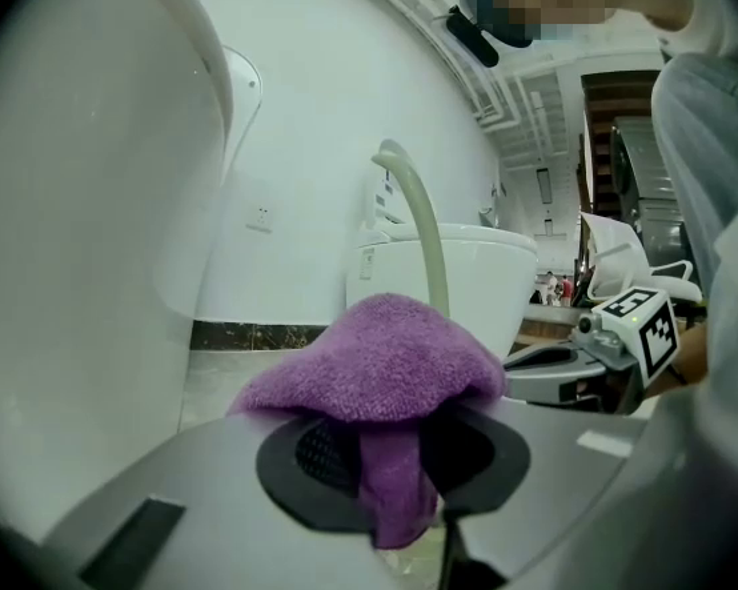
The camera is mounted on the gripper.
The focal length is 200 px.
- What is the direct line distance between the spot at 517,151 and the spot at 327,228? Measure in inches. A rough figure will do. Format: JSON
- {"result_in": 128}
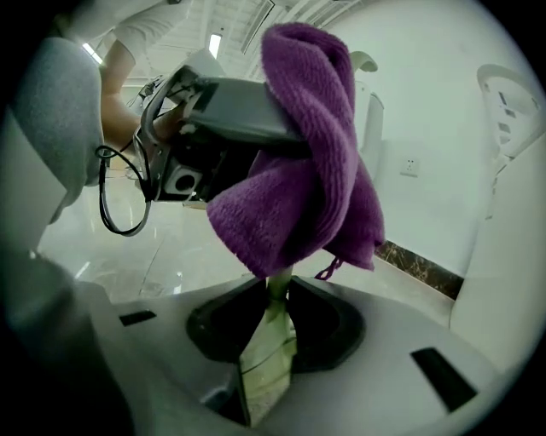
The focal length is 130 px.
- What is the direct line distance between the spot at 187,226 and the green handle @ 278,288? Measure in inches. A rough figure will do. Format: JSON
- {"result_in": 17}
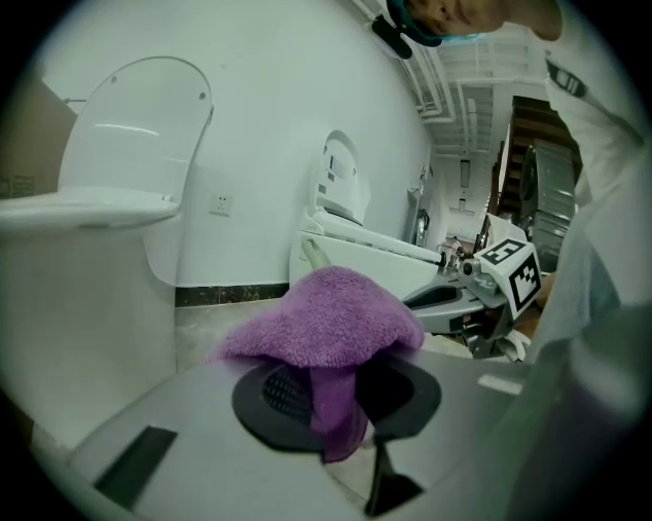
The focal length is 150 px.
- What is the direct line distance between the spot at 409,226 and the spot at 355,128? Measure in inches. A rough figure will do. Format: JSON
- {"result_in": 60}
